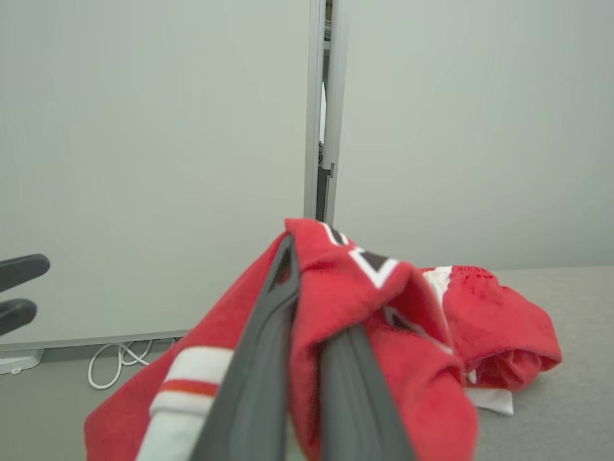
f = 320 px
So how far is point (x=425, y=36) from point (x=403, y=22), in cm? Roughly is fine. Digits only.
5
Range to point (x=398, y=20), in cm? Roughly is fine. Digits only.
63
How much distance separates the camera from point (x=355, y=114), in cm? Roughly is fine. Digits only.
69
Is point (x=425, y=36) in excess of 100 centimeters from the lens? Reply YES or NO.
NO
